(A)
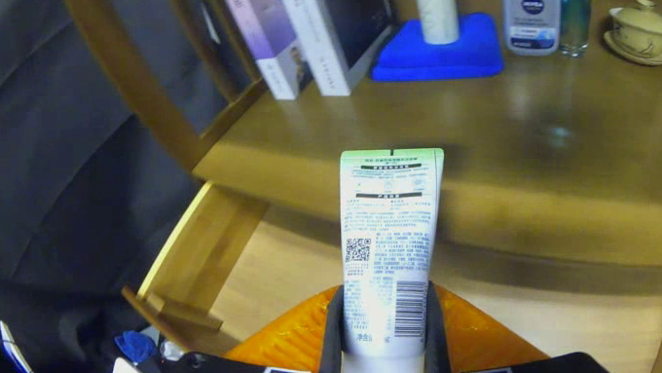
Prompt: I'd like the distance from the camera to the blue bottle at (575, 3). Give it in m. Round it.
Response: 0.20m

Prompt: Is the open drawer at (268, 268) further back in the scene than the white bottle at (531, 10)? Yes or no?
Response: Yes

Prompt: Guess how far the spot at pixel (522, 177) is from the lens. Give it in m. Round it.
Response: 0.20m

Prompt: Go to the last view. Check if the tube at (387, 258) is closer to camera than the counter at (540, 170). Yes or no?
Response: Yes

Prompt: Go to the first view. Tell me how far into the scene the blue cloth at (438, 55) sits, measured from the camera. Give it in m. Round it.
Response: 0.29m

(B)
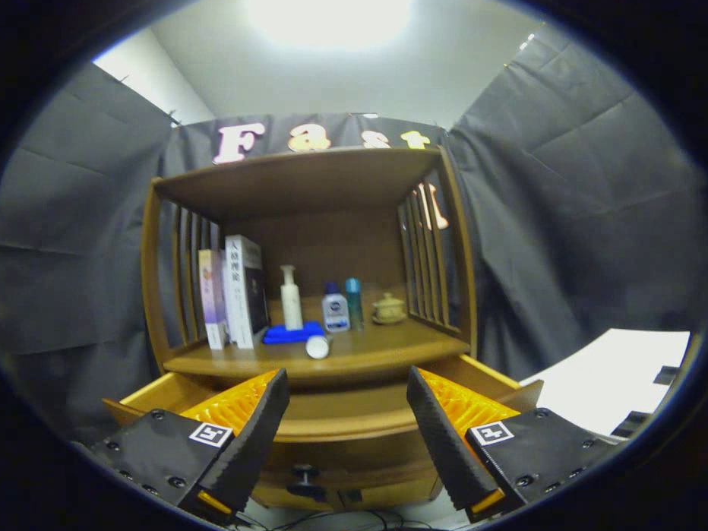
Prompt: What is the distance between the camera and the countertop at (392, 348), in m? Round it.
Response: 0.42m

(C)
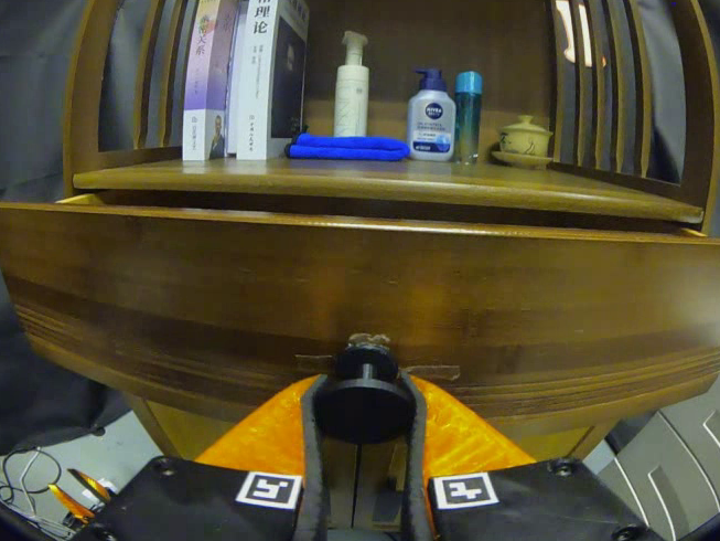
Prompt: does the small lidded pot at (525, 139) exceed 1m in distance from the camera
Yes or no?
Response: No

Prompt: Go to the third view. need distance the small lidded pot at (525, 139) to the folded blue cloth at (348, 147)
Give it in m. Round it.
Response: 0.25m

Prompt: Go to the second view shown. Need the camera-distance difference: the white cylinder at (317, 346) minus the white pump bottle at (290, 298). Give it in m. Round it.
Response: -0.20m

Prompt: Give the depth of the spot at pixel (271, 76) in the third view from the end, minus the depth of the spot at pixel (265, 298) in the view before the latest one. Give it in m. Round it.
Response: -0.30m

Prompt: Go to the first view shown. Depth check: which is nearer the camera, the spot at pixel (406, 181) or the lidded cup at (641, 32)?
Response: The spot at pixel (406, 181)

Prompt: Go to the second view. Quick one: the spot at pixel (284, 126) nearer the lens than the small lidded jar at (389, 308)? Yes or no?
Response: No

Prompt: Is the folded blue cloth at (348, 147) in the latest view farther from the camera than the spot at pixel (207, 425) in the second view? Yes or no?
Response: Yes

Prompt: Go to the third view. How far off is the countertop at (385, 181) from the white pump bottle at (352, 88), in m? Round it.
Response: 0.28m

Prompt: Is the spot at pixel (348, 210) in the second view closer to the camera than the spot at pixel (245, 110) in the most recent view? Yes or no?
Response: No

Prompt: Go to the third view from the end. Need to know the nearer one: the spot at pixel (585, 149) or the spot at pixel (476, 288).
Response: The spot at pixel (585, 149)

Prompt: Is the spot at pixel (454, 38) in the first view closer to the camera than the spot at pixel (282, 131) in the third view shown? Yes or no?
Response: Yes

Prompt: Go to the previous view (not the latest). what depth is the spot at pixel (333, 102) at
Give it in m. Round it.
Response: 1.81m

